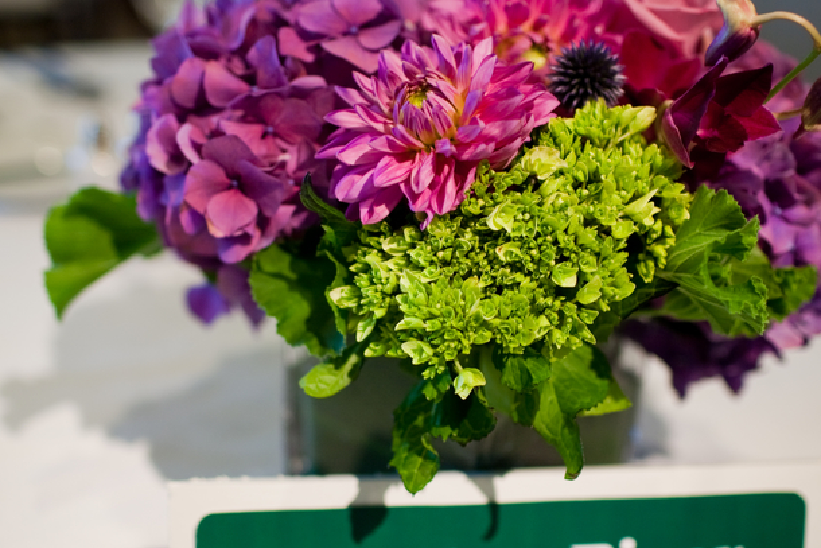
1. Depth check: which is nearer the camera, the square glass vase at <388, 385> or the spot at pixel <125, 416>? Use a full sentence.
The square glass vase at <388, 385> and the spot at pixel <125, 416> differ in depth, and the closer of them is the square glass vase at <388, 385>.
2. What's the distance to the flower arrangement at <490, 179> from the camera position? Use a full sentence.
In this image, the depth of the flower arrangement at <490, 179> is roughly 0.425 m.
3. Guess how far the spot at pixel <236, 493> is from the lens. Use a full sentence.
From the look of it, the spot at pixel <236, 493> is 0.471 m from the camera.
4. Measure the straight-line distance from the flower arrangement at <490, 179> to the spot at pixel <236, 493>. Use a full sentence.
As the crow flies, the flower arrangement at <490, 179> to the spot at pixel <236, 493> is 0.135 m.
